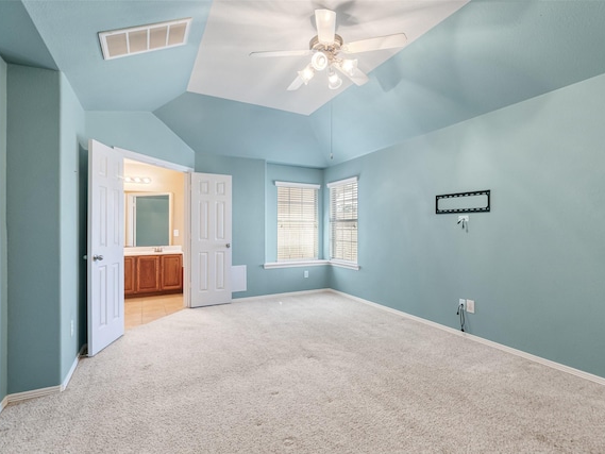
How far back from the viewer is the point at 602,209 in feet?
8.02

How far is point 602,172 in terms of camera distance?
8.02 feet

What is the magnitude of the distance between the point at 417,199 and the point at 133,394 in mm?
3681

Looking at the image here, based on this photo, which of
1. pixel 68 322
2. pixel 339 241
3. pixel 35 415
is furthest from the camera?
pixel 339 241

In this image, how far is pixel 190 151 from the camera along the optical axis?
4.84m

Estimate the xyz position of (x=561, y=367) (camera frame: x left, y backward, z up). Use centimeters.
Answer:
(-227, -267, -123)

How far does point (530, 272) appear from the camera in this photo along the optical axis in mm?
2914

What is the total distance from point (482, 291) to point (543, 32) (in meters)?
2.39

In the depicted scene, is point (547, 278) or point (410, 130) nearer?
point (547, 278)

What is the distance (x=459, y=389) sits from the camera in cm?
236

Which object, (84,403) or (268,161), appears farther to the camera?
(268,161)

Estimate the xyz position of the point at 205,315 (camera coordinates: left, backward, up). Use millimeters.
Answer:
(1369, -4451, -1251)

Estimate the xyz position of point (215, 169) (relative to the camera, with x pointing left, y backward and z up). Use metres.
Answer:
(1.41, -5.08, 0.93)

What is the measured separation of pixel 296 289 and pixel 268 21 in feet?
13.9

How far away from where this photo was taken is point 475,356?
2.96m

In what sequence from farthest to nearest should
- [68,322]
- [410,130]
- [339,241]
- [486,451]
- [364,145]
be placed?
[339,241], [364,145], [410,130], [68,322], [486,451]

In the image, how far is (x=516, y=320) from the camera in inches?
119

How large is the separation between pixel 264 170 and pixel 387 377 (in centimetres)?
388

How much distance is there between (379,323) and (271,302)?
1882 millimetres

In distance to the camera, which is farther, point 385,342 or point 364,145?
point 364,145

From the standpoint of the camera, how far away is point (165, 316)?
14.6 feet

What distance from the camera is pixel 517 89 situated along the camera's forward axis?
2.85 m

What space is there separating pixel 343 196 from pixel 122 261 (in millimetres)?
3617
